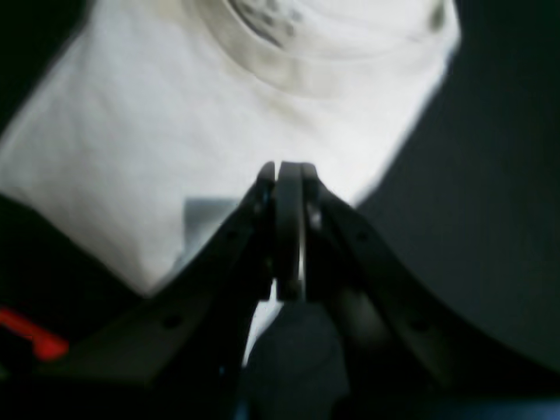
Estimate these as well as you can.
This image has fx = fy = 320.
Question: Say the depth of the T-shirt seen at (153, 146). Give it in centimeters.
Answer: 21.4 centimeters

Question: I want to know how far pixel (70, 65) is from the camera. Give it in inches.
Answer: 8.3 inches

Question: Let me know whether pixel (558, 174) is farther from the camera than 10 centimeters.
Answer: yes

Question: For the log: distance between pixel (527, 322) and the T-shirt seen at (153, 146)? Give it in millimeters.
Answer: 287 millimeters

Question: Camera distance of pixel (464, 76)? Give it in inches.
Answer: 8.0 inches

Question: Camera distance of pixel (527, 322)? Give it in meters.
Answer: 0.220 meters

